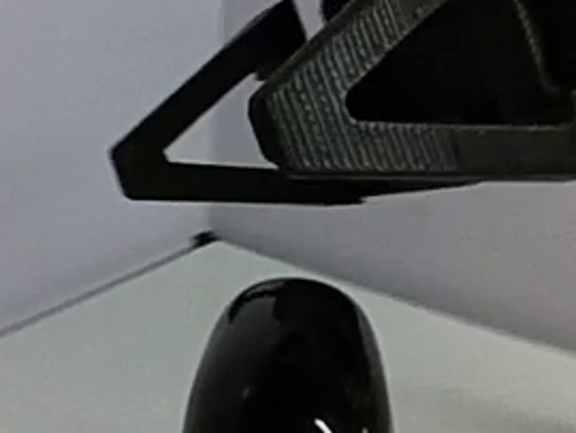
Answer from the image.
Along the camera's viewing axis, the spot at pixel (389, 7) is 0.127 m out.
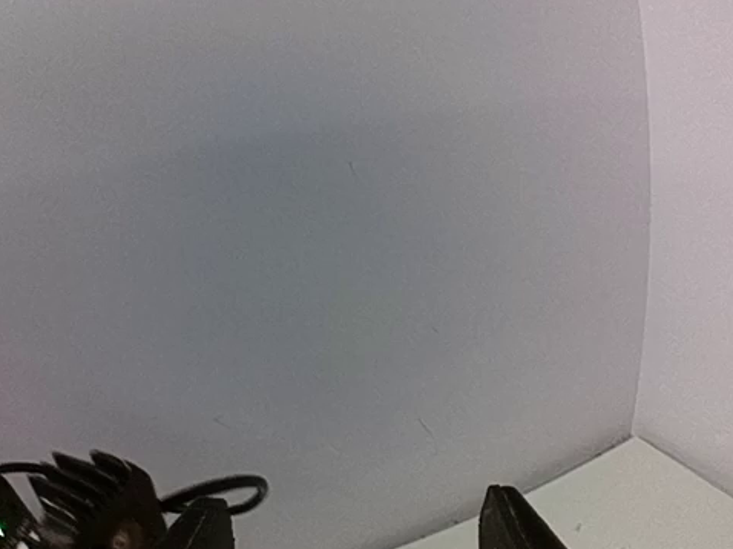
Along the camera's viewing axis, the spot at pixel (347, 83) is 0.442 m out.
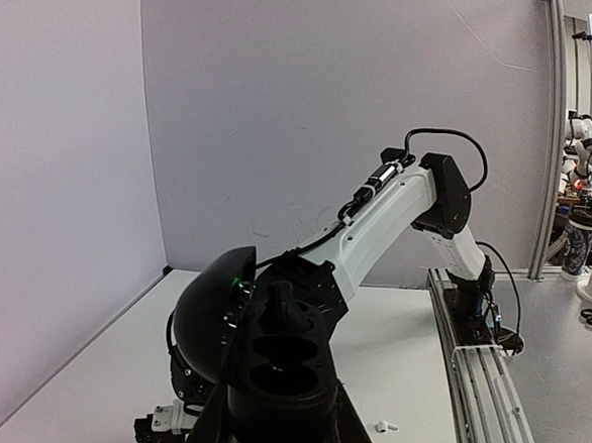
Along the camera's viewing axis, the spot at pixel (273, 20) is 0.713 m out.
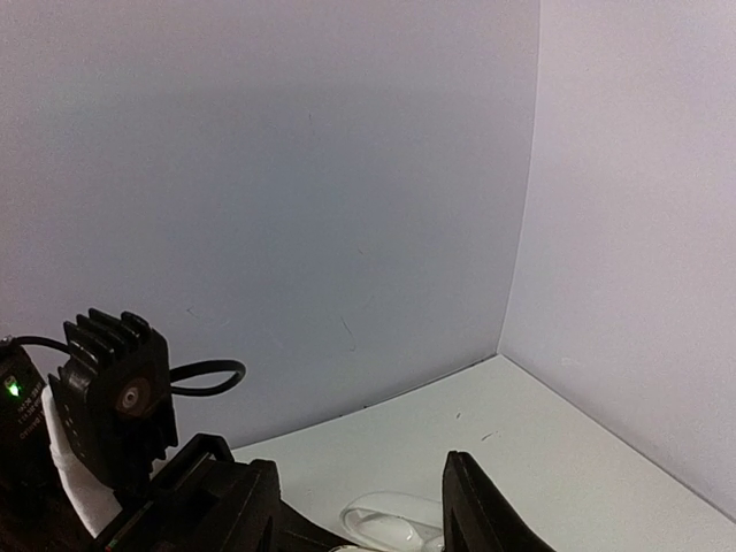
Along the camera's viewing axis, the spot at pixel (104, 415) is 0.086 m out.
